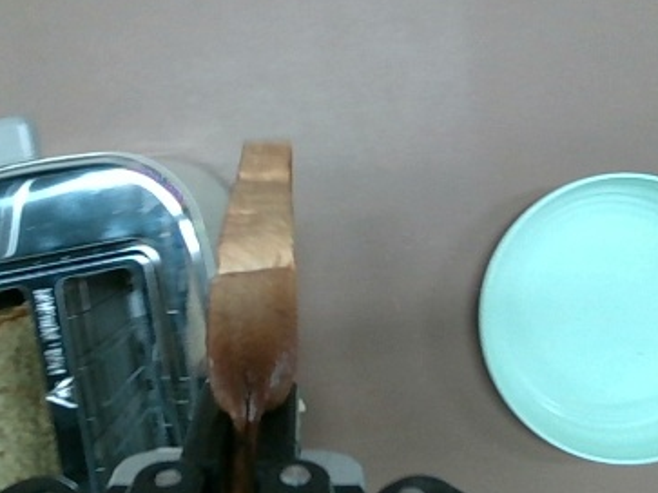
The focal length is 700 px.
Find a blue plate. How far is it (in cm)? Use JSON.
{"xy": [626, 303], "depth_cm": 49.2}
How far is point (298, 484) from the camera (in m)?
0.115
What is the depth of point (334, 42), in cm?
50.7
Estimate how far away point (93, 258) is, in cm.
32.3
